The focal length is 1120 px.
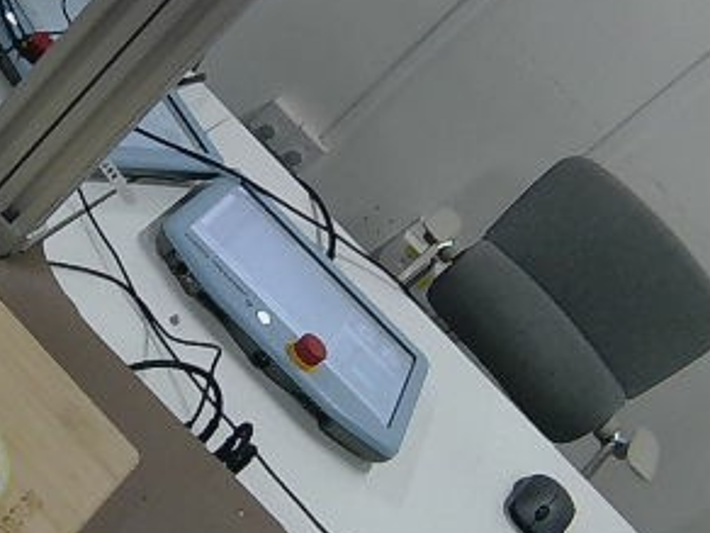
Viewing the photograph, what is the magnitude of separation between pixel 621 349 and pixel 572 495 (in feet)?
2.88

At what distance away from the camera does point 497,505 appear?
1182 mm

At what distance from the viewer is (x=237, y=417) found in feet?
3.05

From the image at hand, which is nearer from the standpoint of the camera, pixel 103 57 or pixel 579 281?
pixel 103 57

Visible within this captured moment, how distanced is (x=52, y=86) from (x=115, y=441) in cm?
19.8

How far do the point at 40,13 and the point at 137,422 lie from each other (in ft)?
1.88

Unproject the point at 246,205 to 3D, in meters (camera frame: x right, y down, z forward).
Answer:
(-0.110, -0.062, 1.137)

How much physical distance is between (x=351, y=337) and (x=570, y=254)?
1.13 metres

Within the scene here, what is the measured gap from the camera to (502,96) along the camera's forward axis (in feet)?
8.26

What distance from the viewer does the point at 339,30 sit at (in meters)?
2.54

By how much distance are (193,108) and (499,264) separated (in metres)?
1.02

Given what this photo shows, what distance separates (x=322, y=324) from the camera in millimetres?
1089

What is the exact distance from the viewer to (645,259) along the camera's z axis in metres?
2.12

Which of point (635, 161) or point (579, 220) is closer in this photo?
point (579, 220)

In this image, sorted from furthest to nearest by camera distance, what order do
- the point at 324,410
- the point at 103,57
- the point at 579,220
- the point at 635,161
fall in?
the point at 635,161, the point at 579,220, the point at 324,410, the point at 103,57

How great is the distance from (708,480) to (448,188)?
0.91 meters

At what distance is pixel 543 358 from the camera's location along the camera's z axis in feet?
6.97

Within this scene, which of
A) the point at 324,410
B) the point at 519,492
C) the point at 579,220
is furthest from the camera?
the point at 579,220

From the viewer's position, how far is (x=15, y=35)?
0.99m

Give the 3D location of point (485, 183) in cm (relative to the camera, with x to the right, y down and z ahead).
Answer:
(29.2, -18.9, 260.0)

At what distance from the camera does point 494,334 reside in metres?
2.13

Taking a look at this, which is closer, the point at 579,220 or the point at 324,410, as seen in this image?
the point at 324,410

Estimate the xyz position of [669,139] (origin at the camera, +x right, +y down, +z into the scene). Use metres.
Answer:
(0.665, -0.271, 2.481)
